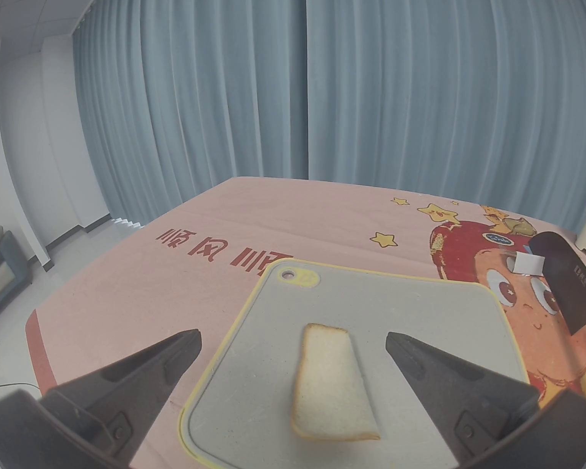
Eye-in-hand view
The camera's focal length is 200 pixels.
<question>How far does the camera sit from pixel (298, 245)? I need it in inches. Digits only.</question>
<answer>10.0</answer>
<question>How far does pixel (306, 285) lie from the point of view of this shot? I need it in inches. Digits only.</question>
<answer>7.6</answer>
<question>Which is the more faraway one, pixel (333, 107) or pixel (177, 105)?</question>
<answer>pixel (177, 105)</answer>
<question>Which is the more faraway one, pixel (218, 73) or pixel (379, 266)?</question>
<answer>pixel (218, 73)</answer>
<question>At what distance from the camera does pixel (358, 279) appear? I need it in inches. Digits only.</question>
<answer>7.6</answer>
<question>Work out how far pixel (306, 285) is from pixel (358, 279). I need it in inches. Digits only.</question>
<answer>2.1</answer>
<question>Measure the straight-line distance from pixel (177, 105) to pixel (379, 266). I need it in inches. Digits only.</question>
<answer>57.7</answer>
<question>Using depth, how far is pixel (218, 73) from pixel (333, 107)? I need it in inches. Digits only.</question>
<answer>26.1</answer>
